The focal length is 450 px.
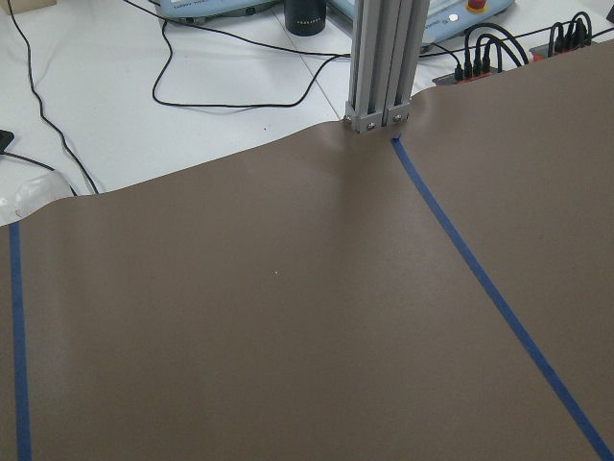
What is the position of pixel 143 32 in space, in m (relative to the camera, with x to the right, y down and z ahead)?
(-0.289, -0.353, 0.785)

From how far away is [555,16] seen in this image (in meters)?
0.757

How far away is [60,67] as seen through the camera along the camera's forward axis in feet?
2.438

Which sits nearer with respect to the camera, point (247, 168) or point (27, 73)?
point (247, 168)

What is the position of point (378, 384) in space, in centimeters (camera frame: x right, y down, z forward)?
(5.7, 12.2, 35.7)

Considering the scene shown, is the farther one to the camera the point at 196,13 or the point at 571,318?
the point at 196,13

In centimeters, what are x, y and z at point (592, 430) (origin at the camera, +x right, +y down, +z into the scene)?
(21.5, 15.0, 33.3)

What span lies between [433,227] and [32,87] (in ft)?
2.213

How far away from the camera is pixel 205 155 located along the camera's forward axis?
628mm

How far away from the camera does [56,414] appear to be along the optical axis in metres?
0.351

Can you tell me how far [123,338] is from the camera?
15.07 inches

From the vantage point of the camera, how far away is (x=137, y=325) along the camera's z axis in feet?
1.275

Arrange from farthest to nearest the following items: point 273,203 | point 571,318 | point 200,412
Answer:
point 273,203, point 571,318, point 200,412

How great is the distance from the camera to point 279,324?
38.6 centimetres

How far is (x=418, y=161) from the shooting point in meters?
0.475

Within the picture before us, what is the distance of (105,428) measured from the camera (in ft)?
1.130

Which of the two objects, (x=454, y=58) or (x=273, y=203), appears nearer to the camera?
(x=273, y=203)

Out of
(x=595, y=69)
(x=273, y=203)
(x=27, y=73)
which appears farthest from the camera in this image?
(x=27, y=73)

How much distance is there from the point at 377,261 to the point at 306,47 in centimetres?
47.5

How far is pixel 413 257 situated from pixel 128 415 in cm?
27.6

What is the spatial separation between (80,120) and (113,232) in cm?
32.6

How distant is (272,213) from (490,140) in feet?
0.828

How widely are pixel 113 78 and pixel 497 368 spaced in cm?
69.4
